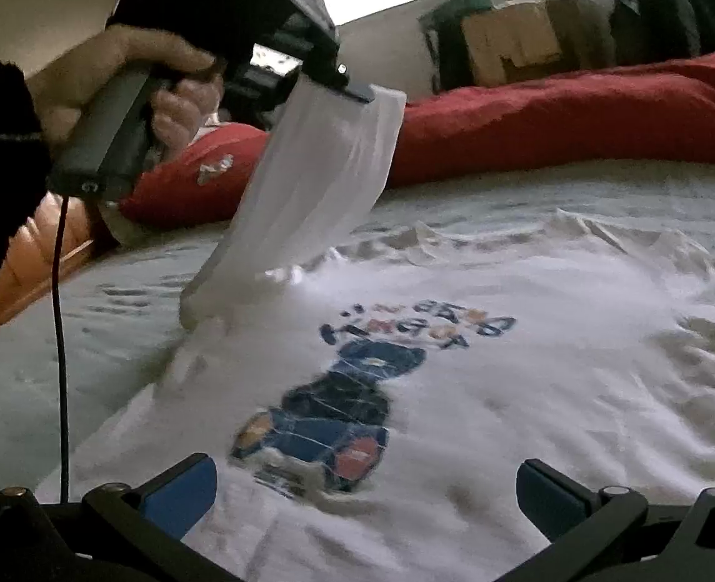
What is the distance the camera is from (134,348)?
18.55 inches

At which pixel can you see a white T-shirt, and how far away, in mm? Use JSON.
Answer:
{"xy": [542, 373], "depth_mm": 230}

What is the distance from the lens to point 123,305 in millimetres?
663

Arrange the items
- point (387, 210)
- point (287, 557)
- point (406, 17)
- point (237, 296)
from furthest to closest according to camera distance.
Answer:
point (406, 17) → point (387, 210) → point (237, 296) → point (287, 557)

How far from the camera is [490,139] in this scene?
0.63 meters

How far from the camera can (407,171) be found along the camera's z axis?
2.360ft

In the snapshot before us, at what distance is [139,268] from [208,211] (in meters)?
0.23

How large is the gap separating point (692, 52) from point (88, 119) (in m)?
1.42

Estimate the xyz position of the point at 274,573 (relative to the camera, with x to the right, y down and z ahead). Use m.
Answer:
(-0.037, 0.119, 0.169)

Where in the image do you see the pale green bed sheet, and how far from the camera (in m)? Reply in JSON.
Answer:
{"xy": [697, 198], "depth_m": 0.394}

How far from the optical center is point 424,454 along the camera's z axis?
0.21 m

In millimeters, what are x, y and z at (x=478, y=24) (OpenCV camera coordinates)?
(452, -1048, 1551)

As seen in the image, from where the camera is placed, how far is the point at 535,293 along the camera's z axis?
0.30 meters

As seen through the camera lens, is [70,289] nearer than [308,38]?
No

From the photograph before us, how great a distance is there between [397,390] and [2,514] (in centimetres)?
21.5

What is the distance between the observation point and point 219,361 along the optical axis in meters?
0.37

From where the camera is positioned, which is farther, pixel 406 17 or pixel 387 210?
pixel 406 17

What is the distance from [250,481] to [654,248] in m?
0.33

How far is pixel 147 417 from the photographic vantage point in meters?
0.33
